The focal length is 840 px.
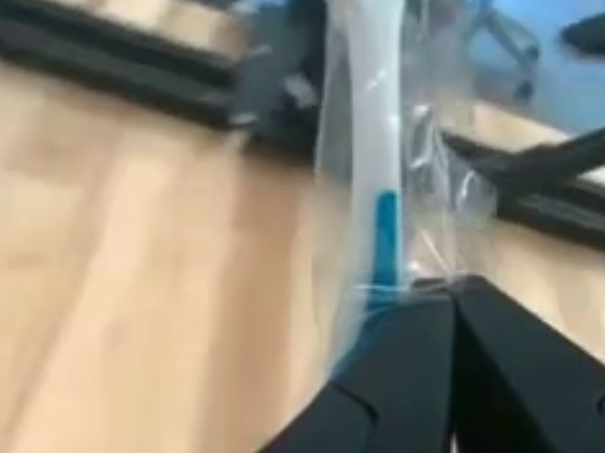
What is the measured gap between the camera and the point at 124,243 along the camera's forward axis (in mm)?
469

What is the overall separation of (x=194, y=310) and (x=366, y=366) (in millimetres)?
375

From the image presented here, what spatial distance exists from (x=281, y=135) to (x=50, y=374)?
0.25 meters

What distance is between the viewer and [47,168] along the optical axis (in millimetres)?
495

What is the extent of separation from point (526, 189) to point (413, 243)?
21.01 inches

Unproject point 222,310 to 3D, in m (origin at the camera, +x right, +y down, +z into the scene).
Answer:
(-0.041, 0.044, 0.454)

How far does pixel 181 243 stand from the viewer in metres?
0.48

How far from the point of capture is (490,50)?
3.19m

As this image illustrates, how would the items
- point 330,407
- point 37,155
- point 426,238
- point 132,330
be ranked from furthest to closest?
point 37,155 > point 132,330 > point 426,238 > point 330,407

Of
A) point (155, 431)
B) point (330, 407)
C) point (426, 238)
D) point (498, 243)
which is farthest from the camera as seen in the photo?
point (498, 243)

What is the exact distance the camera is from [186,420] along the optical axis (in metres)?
0.39

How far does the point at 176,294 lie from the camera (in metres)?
0.45

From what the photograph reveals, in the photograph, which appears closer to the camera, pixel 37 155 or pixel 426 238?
pixel 426 238

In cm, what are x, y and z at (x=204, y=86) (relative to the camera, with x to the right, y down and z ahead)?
(-6.9, -10.1, 59.8)

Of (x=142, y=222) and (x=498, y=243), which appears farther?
(x=498, y=243)

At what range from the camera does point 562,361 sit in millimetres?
78

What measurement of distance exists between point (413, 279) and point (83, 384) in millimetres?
319

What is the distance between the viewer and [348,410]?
7.0 cm

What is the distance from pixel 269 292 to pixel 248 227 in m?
0.06

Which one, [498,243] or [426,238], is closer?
[426,238]

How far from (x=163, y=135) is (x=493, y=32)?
9.516ft

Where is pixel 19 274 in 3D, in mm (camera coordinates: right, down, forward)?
(-139, 23, 427)

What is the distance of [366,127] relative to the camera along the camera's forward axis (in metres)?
0.10
